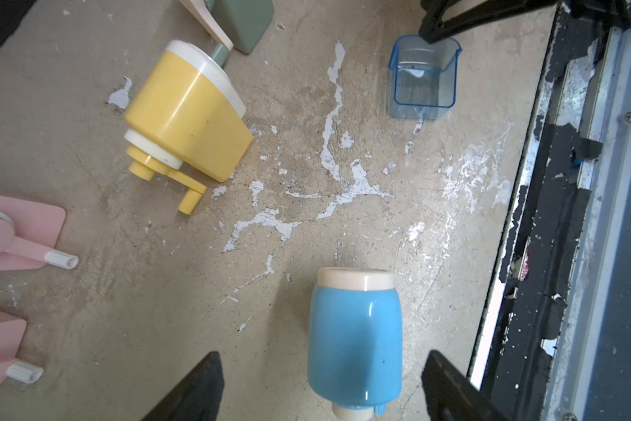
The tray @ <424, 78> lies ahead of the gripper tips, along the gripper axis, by 211 millimetres.
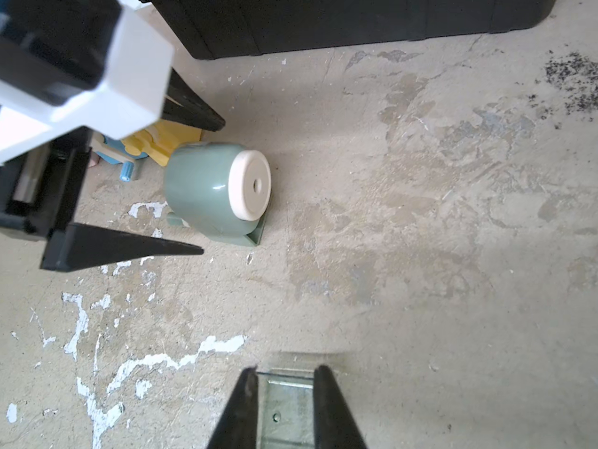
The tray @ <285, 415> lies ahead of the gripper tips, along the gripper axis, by 71 millimetres.
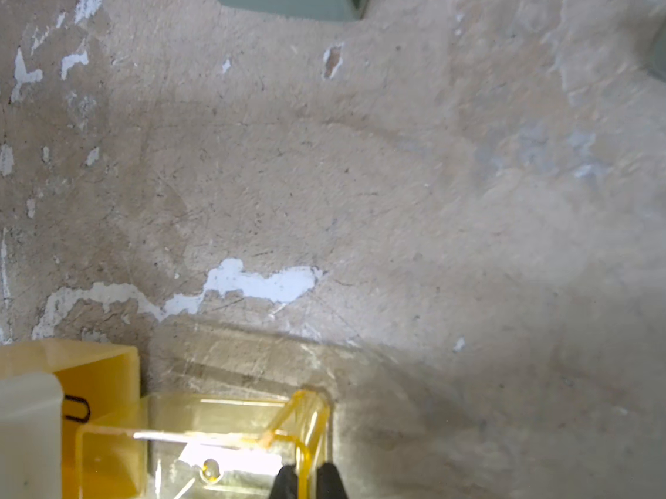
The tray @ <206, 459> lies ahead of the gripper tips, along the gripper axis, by 26 millimetres.
